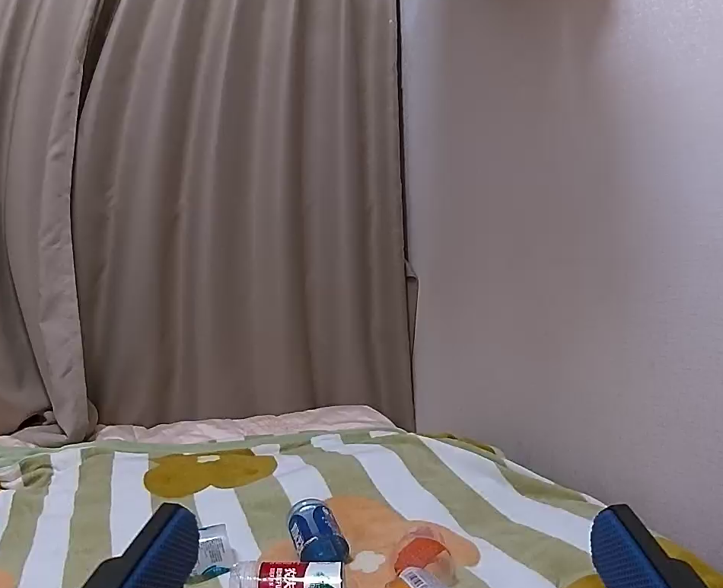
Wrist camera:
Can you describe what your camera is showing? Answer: Two dark blue gripper fingers reach over a bed with a striped floral blanket holding a blue can and some bottles, with a closed beige curtain and a plain pale wall behind.
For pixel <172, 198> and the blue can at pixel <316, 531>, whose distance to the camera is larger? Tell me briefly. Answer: Pixel <172, 198> is further away.
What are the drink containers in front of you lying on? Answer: They are lying on a striped, flower-patterned blanket.
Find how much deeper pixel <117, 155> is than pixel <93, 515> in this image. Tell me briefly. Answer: Pixel <117, 155> is 20.9 inches farther back.
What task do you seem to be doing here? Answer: Probably picking up bottles and cans
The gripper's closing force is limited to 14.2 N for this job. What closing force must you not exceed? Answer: 14.2 N
